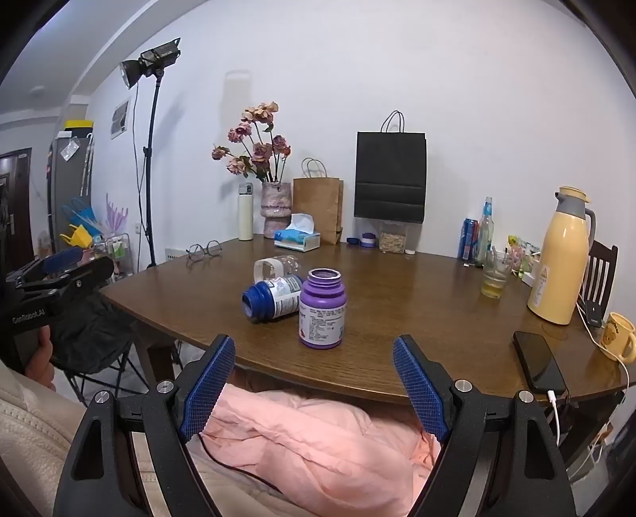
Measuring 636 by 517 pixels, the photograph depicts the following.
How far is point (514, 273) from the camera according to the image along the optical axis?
2.320 ft

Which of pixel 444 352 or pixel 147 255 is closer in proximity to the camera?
pixel 444 352

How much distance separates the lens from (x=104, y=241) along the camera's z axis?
1.43 meters

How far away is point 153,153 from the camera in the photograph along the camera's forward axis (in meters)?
1.28

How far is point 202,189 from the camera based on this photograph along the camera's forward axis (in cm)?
122.0

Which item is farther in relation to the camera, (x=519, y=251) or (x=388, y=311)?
(x=519, y=251)

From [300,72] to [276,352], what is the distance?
1173 millimetres

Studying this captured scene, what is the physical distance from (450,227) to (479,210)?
152mm

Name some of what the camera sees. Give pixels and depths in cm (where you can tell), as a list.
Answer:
- glass [495, 275]
- yellow thermos [561, 259]
- brown table [417, 318]: 41.2 cm
- purple bottle [322, 314]: 30.7 cm
- phone [539, 362]
- clear plastic container [278, 267]

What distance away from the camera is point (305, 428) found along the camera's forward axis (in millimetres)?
223

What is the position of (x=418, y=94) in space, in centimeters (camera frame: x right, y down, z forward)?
(42.8, -71.8, 74.5)

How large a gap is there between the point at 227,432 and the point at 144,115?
81.02 inches

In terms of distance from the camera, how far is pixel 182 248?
4.567ft

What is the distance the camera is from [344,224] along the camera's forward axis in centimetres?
102.3

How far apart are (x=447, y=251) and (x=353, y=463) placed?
92.3cm

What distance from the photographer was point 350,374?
0.909 ft

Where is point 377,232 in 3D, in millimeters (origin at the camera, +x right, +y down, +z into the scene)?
(262, -152, 986)

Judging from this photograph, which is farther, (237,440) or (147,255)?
(147,255)
